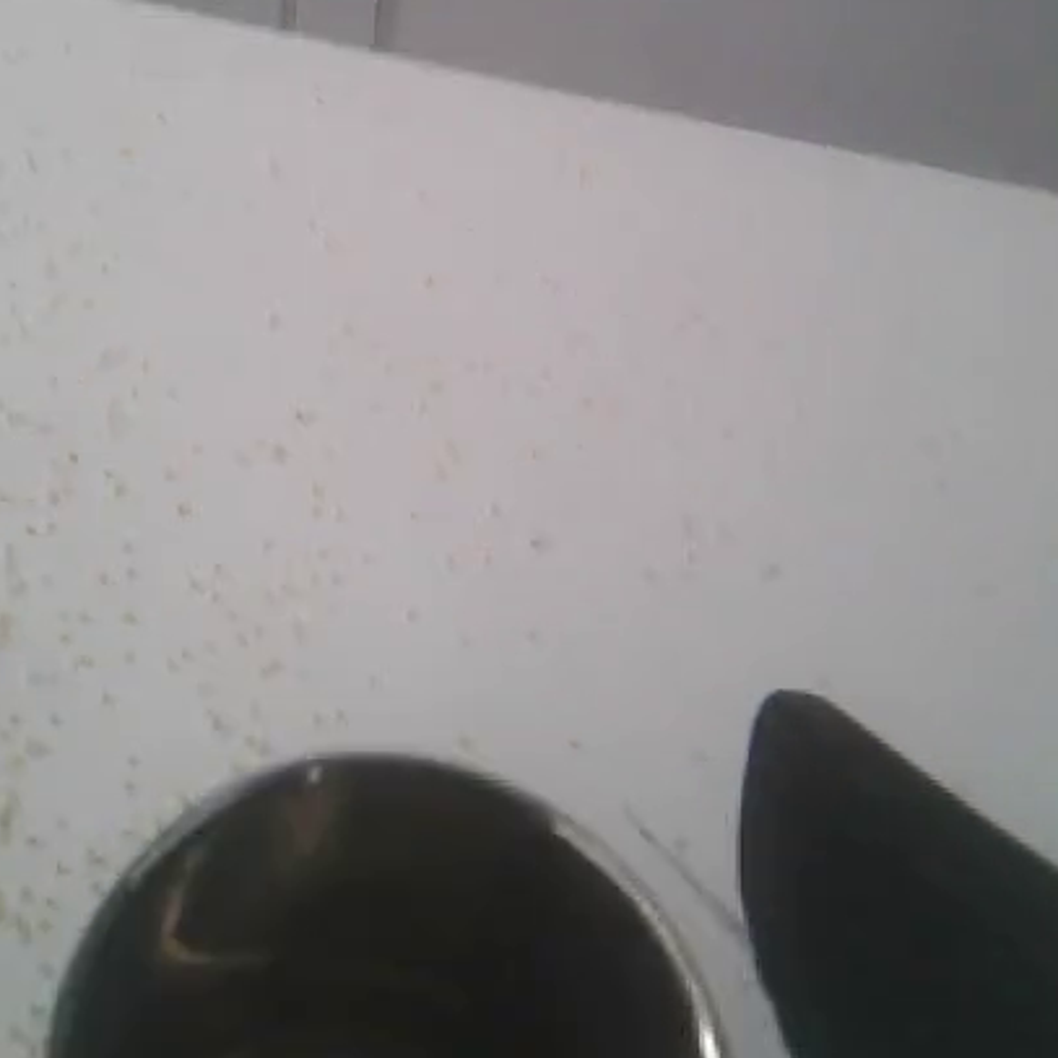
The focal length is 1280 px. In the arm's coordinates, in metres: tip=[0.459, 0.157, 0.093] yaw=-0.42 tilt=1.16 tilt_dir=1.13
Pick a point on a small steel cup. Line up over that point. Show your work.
Small steel cup: at (360, 929)
Going straight down, the gripper lands at: (328, 1021)
Offset right in the picture ≈ 0.003 m
Offset up in the picture ≈ 0.006 m
Picture right, in the arm's axes = (cos(yaw), sin(yaw)) = (cos(-0.42), sin(-0.42)) = (0.913, -0.408)
Picture up, in the arm's axes = (-sin(yaw), cos(yaw)) = (0.408, 0.913)
Move = offset right * picture right + offset up * picture up = 0.003 * (0.913, -0.408) + 0.006 * (0.408, 0.913) = (0.005, 0.004) m
Goal = tip + move = (0.459, 0.157) + (0.005, 0.004) = (0.464, 0.161) m
Distance to move = sqrt(0.005^2 + 0.004^2) = 0.006 m
Lined up already (within 0.02 m)? 0.006 < 0.02, so yes
